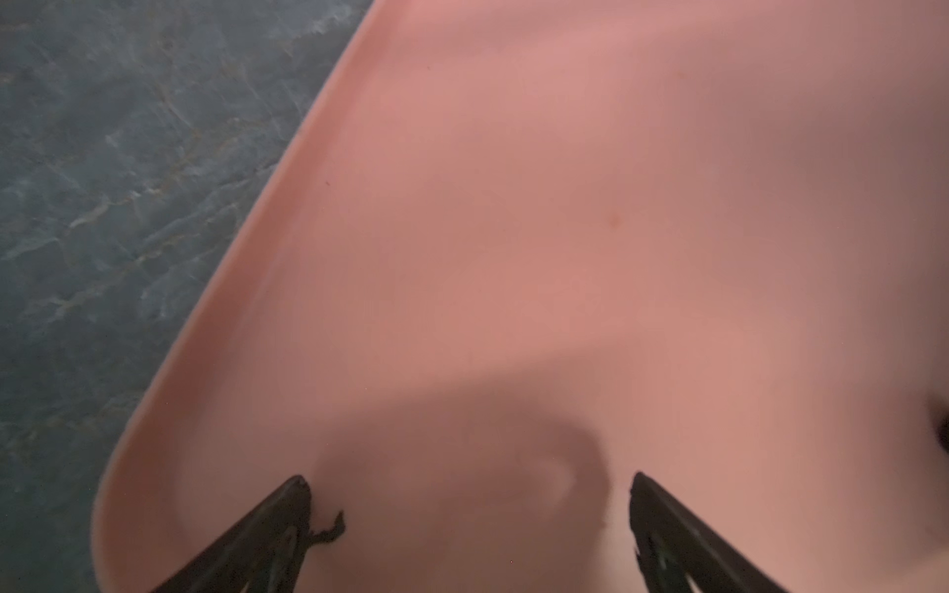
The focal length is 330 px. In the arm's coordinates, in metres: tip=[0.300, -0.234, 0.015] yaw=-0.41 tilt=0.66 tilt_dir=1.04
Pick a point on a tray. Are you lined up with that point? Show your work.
Tray: at (584, 258)
Where the gripper would land if it went straight down: (466, 482)
Error right in the picture ~ 0.041 m
Error up in the picture ~ 0.068 m
Picture right, in the arm's axes = (cos(yaw), sin(yaw)) = (cos(-0.41), sin(-0.41)) = (0.917, -0.399)
Picture up, in the arm's axes = (-sin(yaw), cos(yaw)) = (0.399, 0.917)
Move = error right * picture right + error up * picture up = 0.041 * (0.917, -0.399) + 0.068 * (0.399, 0.917) = (0.065, 0.046) m
Target = tip + move = (0.300, -0.234) + (0.065, 0.046) = (0.365, -0.188) m
Distance to move = sqrt(0.065**2 + 0.046**2) = 0.080 m
Lined up (within 0.02 m)? 0.080 >= 0.02, so no
